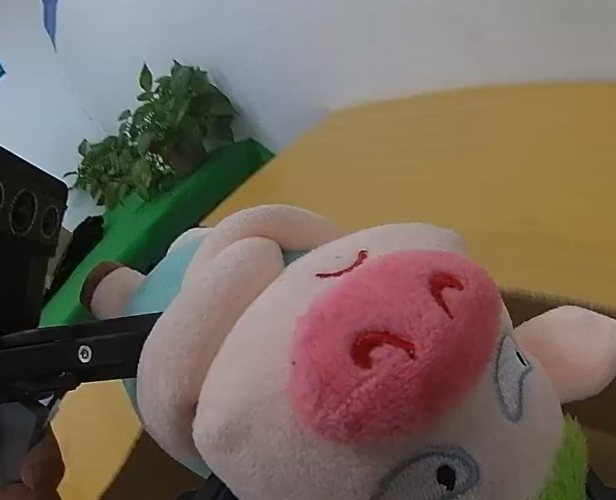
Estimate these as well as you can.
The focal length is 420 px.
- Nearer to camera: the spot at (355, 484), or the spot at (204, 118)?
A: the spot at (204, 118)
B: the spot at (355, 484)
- B
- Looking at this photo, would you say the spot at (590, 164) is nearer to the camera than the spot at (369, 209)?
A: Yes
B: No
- A
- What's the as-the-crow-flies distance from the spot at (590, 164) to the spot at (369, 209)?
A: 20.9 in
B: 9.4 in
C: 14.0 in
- B
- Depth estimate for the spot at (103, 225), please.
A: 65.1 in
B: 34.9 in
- A
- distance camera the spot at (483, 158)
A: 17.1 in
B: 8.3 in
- A
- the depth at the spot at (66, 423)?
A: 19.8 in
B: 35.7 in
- A
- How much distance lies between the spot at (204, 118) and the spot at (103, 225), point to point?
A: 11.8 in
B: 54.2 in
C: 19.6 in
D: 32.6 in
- D
